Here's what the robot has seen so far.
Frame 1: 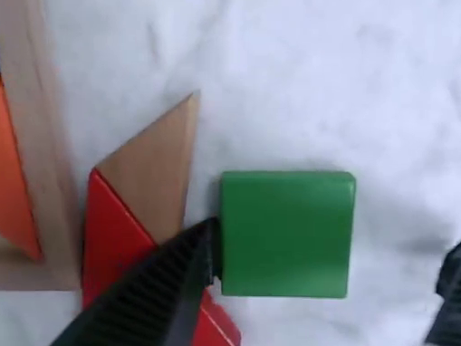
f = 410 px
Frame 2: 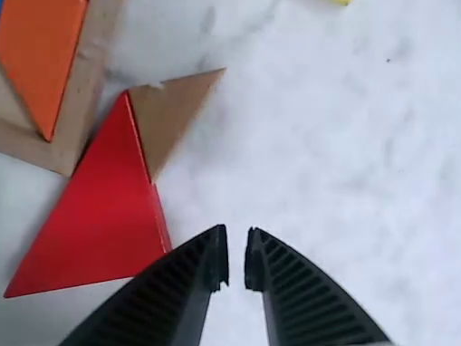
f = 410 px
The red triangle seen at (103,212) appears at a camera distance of 0.15 m.
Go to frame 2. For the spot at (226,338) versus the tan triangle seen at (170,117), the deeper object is the spot at (226,338).
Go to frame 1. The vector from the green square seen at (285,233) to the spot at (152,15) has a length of 0.06 m.
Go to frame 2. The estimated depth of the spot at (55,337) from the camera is 0.17 m.
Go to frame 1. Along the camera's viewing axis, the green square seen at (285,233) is 0.10 m out.
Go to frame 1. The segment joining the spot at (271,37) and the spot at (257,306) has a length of 0.08 m.
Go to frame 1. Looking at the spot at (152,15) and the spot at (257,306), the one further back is the spot at (257,306).
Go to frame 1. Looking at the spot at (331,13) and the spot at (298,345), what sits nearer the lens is the spot at (331,13).
